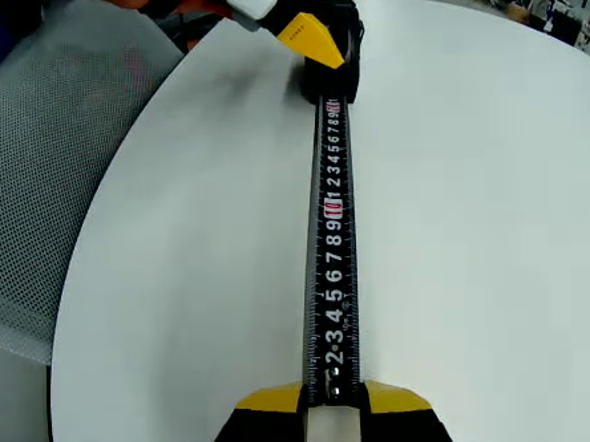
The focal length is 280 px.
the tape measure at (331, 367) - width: 2.3 centimeters
